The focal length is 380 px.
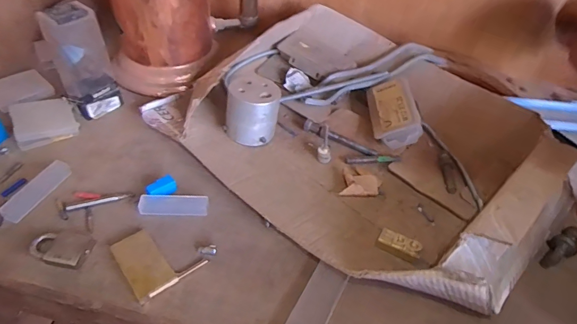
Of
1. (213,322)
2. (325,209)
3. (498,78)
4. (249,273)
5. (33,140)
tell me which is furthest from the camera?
(498,78)

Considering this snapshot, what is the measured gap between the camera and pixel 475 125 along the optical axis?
41.8cm

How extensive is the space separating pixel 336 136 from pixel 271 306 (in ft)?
0.589

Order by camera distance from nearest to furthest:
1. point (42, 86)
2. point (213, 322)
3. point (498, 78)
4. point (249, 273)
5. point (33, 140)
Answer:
point (213, 322) → point (249, 273) → point (33, 140) → point (42, 86) → point (498, 78)

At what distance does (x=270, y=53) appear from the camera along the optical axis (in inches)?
18.76

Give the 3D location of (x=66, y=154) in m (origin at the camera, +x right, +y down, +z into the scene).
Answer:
(-0.207, -0.007, 0.355)

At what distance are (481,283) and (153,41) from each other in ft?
1.277

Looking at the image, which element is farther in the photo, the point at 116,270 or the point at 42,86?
the point at 42,86

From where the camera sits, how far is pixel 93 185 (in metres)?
0.332

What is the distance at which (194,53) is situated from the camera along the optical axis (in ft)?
1.426

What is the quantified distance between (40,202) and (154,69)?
0.194m

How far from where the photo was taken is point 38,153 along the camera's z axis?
355 mm

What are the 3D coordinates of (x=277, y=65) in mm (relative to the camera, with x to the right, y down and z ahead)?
(-13, -119, 469)

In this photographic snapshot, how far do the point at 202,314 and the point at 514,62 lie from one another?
48.9 centimetres

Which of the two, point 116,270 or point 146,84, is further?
point 146,84

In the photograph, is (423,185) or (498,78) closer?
(423,185)

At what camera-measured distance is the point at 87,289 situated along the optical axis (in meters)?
0.267

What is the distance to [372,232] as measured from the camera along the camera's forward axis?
311 millimetres

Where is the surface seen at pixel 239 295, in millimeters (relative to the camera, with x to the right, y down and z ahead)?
(-35, 94, 269)

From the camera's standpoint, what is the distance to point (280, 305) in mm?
265

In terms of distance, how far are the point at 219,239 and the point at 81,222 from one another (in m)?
0.111

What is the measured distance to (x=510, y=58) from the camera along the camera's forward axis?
1.639ft

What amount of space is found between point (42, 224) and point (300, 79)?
289mm
